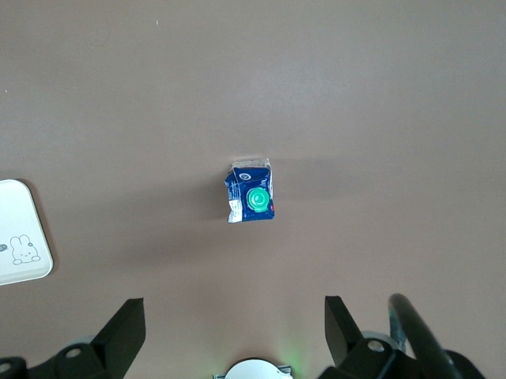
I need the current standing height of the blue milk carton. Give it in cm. 20.8cm
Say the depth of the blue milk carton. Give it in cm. 44.3cm
